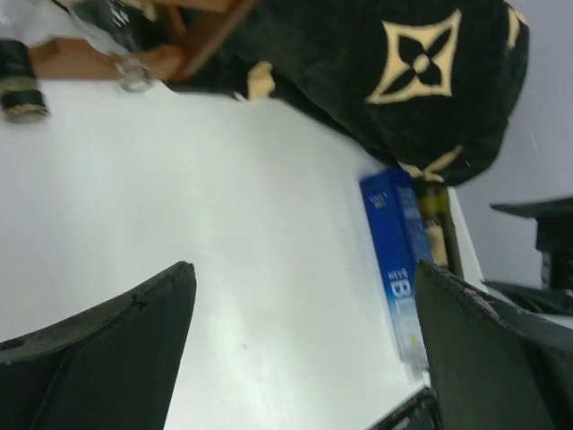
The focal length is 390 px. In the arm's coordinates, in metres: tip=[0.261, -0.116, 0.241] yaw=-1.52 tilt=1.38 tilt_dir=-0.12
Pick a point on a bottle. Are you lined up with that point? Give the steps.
Bottle: pixel (115, 26)
Where the gripper would land if it went straight down: (112, 333)
Gap right in the picture ~ -0.060 m
Gap up in the picture ~ 0.276 m
Picture right, in the arm's axes = (cos(yaw), sin(yaw)) = (cos(-1.52), sin(-1.52)) = (0.051, -0.999)
Picture up, in the arm's axes = (-sin(yaw), cos(yaw)) = (0.999, 0.051)
Move = gap right * picture right + gap up * picture up = -0.060 * (0.051, -0.999) + 0.276 * (0.999, 0.051) = (0.273, 0.074) m
New position = tip + move = (0.261, -0.116) + (0.273, 0.074) = (0.534, -0.042) m
Distance to move = sqrt(0.273**2 + 0.074**2) = 0.283 m
Lined up (within 0.02 m)? 0.283 >= 0.02, so no
